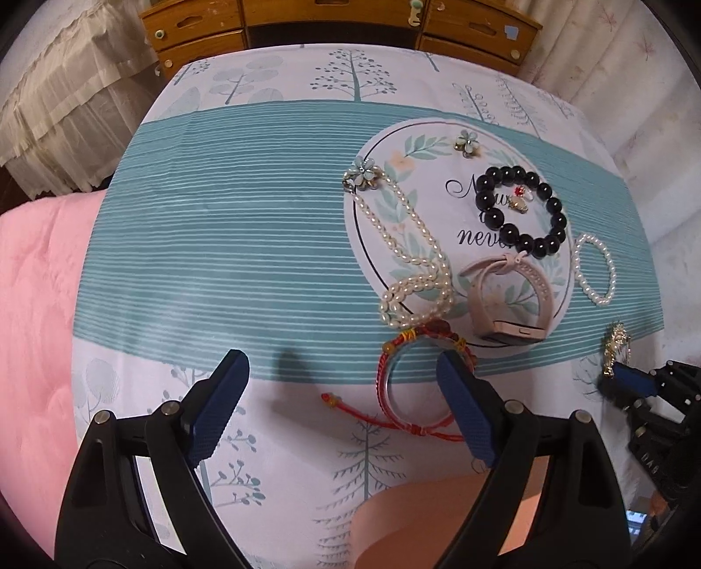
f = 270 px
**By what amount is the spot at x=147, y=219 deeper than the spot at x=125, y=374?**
By about 3.6 cm.

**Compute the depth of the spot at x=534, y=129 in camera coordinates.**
Around 22.4 cm.

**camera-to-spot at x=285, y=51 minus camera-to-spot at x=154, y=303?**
The spot at x=285, y=51 sits 9.8 cm further back.

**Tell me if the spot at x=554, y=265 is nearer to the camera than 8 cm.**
no

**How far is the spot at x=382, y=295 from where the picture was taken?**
Roughly 15.9 cm.

